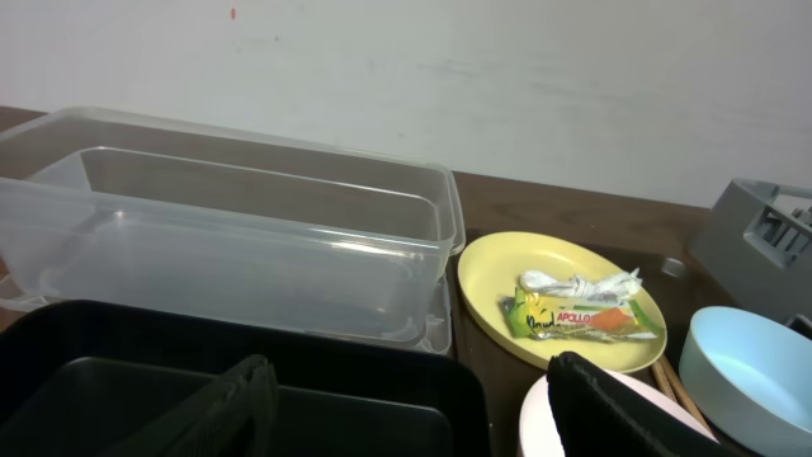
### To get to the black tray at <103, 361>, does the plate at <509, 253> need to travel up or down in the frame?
Down.

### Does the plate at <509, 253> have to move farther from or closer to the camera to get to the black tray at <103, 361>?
Closer.

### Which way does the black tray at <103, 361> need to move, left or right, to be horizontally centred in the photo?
Right.

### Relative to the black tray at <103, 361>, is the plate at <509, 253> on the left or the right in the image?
Right.

